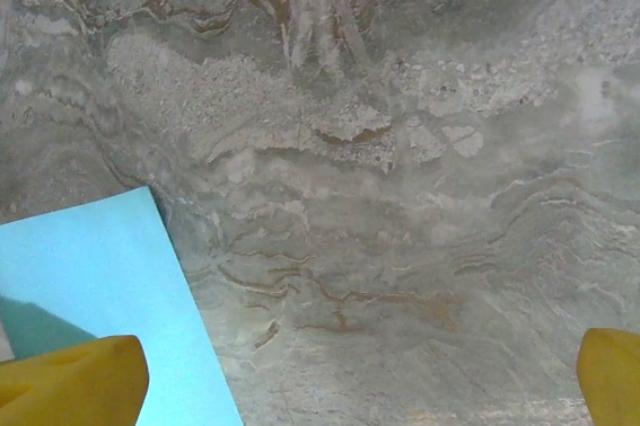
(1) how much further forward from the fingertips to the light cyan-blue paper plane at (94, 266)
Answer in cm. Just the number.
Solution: 18
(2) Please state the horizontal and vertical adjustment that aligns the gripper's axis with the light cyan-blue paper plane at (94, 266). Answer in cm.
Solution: 18 to the left, 11 down
